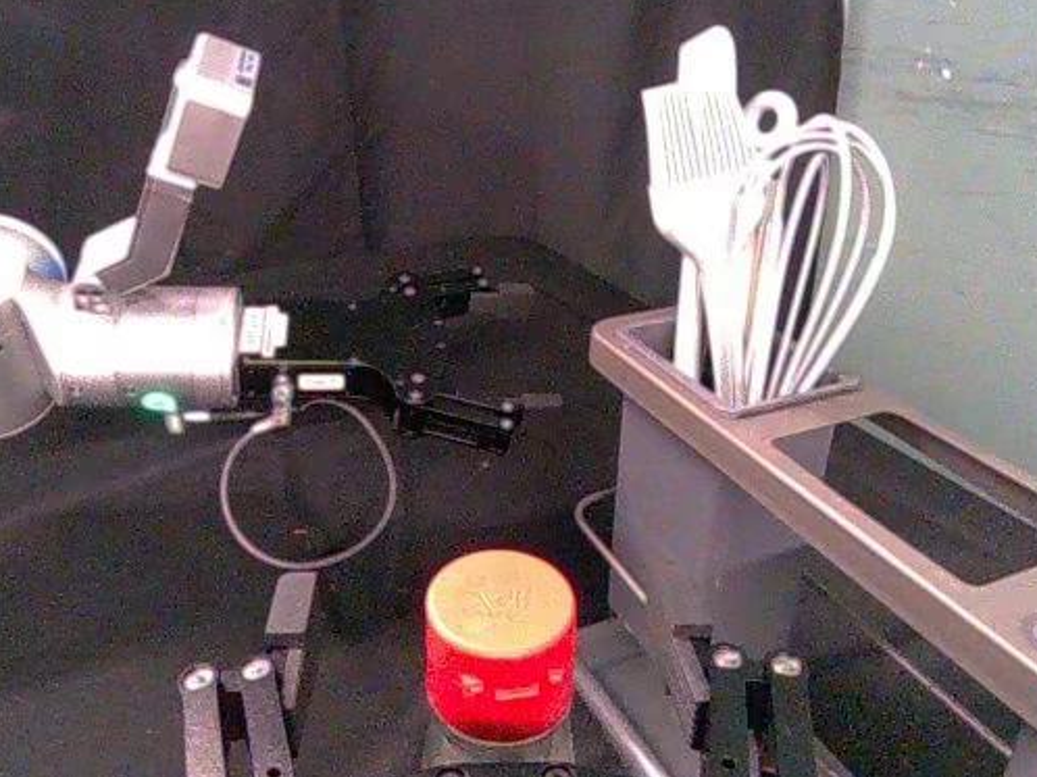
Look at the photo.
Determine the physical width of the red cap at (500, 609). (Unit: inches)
1.1 in
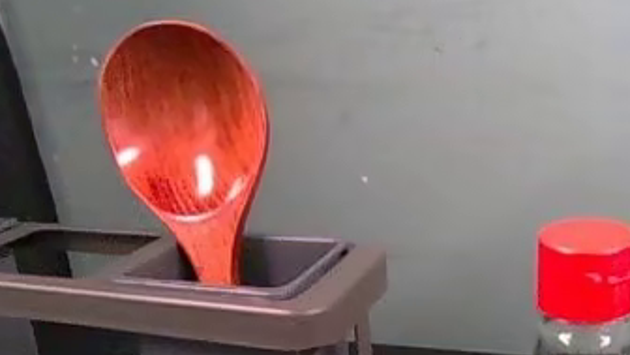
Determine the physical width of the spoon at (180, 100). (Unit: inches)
2.2 in
